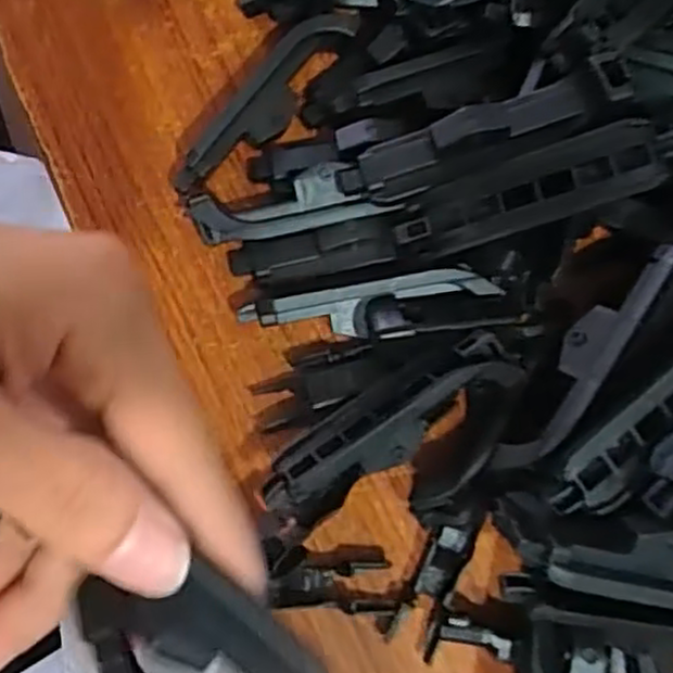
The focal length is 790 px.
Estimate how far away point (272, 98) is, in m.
0.233
